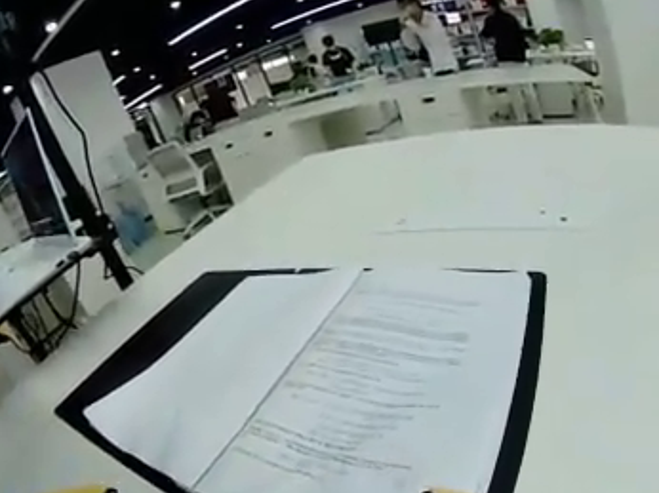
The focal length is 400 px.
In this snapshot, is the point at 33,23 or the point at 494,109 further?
the point at 494,109

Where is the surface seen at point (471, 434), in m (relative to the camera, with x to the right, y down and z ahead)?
(0.092, 0.111, 0.219)

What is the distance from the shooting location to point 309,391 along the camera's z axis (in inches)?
11.80

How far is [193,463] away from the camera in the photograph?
0.835ft

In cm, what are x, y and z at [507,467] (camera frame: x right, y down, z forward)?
(11.4, 12.4, 20.0)

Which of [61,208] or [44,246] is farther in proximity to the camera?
[44,246]

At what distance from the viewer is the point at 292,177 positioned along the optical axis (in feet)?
3.420

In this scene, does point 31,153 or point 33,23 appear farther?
point 33,23

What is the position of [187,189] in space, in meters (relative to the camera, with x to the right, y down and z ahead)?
(-1.173, -0.513, 3.243)

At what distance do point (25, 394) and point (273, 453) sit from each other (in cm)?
45.5

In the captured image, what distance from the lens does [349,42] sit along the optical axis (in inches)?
223.05

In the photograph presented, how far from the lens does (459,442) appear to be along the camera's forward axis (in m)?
0.217

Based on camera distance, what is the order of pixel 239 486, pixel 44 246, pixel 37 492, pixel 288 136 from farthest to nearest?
pixel 288 136 > pixel 44 246 > pixel 37 492 > pixel 239 486

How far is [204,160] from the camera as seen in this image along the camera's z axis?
3.279 metres

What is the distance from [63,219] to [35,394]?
0.908ft

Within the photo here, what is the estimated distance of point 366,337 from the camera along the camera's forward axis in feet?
1.116

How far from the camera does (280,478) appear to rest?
0.225 m

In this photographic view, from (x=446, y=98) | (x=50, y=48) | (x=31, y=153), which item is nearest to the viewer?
(x=31, y=153)

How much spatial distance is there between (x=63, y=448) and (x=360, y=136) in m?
3.675

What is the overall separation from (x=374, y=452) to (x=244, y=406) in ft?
0.406

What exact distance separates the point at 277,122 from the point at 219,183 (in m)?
0.813

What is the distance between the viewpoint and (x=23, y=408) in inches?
15.91

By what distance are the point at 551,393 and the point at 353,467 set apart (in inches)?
5.89
